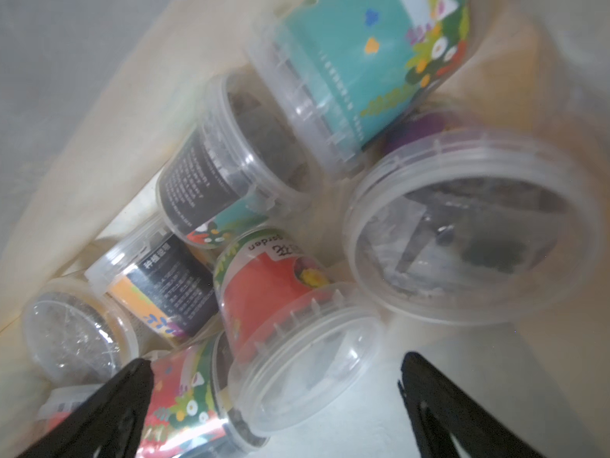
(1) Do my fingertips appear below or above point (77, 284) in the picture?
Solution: below
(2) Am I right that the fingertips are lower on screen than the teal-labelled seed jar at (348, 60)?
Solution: yes
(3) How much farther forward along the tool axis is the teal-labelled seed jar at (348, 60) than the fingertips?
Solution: 3.8 centimetres
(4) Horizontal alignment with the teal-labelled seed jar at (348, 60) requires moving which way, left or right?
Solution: right
